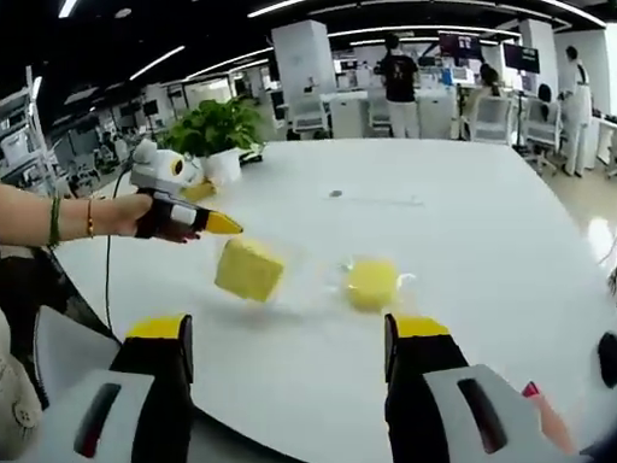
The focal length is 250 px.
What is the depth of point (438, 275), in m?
0.365
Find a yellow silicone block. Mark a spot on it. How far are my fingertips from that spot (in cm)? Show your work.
Where the fingertips would meet: pixel (308, 310), depth ~ 12.8 cm
Yellow silicone block: pixel (250, 273), depth ~ 34.6 cm
Ahead = object depth - fingertip depth = 34.6 - 12.8 = 21.8 cm
Right of the fingertips ~ -6.4 cm
Down from the fingertips ~ 3.8 cm
Distance = sqrt(ahead**2 + right**2 + down**2) = sqrt(21.8**2 + (-6.4)**2 + 3.8**2) = 23.0 cm
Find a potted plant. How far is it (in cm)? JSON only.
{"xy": [217, 130], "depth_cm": 82.0}
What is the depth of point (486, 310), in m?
0.272
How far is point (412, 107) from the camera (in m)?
2.548
